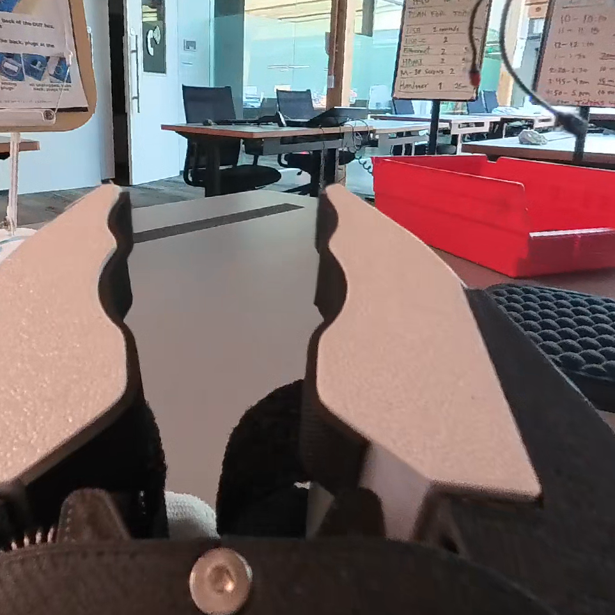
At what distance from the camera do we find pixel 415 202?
695 mm

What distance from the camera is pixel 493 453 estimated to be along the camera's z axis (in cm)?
7.3

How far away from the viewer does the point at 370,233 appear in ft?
0.353

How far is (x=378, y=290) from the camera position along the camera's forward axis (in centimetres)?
9.5

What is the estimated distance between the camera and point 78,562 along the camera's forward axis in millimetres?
53

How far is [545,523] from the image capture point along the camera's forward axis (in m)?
0.067

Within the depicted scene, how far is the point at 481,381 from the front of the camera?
0.268ft

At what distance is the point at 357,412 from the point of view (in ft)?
0.247

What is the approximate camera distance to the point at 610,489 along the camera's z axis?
7.1cm
